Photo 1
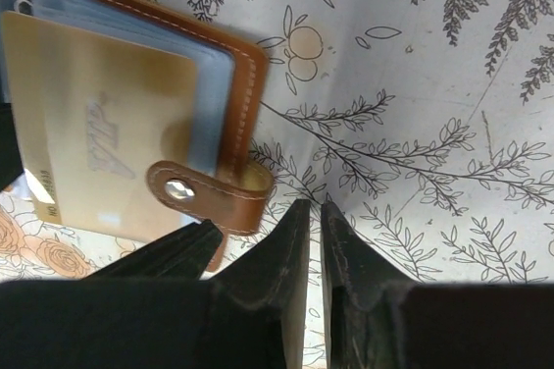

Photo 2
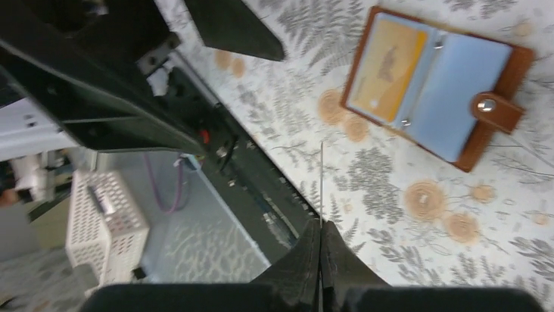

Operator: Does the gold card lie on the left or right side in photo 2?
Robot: Right
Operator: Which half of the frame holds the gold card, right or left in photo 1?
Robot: Left
